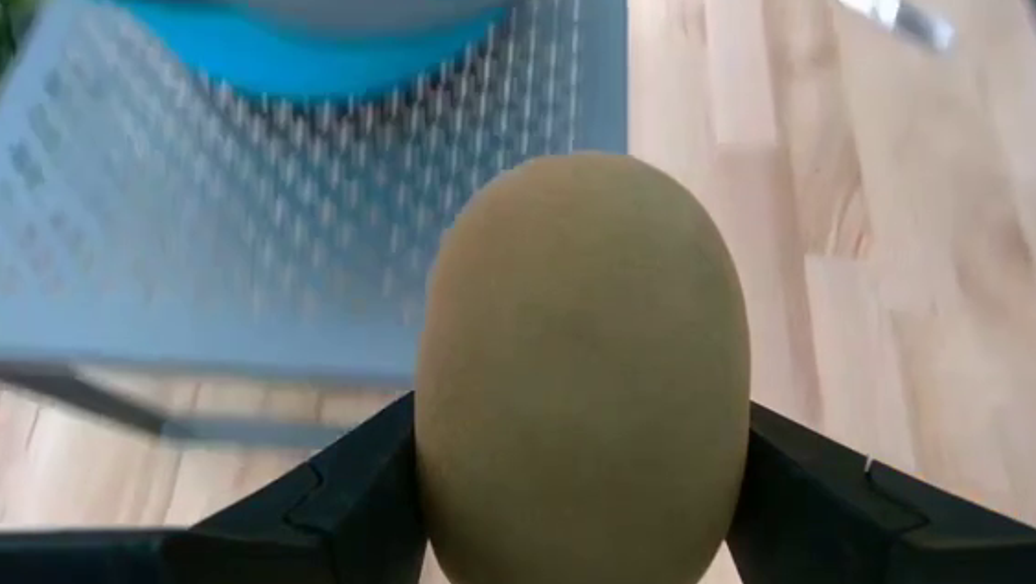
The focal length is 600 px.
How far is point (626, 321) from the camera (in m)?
0.074
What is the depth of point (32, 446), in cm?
31.6
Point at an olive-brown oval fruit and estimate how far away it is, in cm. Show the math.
Location: (582, 393)
Endpoints: (416, 396), (748, 396)
Size in the image = 748 - 416 = 332 px
True size ~ 4.4 cm
Distance from the camera = focal length * true size / size in the image = 600 * 4.4 / 332 = 8.0 cm
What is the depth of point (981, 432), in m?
0.318
